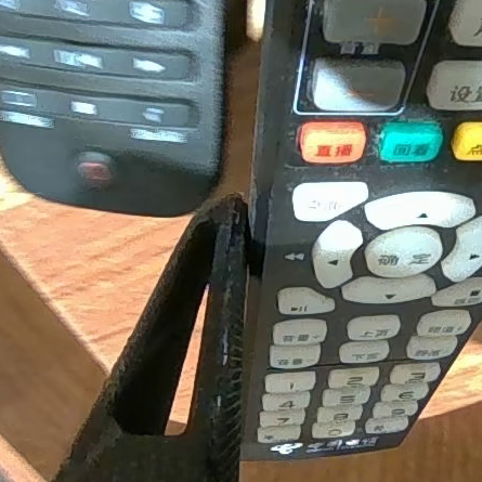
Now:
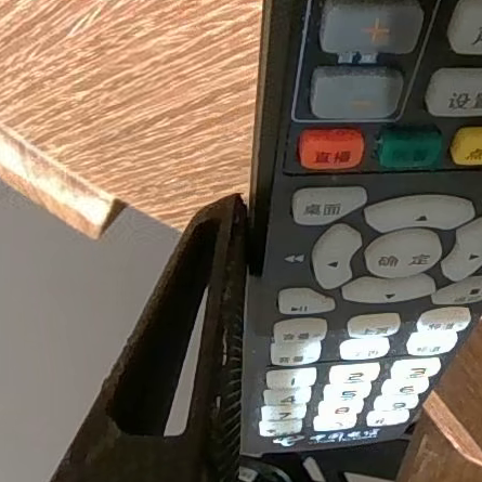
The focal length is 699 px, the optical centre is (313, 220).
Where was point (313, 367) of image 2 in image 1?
moved
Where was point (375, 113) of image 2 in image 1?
moved
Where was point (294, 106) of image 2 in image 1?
on the gripper
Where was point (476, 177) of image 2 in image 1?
on the gripper
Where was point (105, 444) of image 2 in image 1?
on the gripper
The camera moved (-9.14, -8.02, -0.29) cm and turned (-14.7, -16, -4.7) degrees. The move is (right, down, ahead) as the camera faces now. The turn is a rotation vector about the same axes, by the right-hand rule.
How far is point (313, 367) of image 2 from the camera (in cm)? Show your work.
In image 1: it moved, so can't triangulate
Depth ≈ 12.8 cm
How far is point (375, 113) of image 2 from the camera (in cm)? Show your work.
In image 1: it moved, so can't triangulate
Depth ≈ 8.4 cm
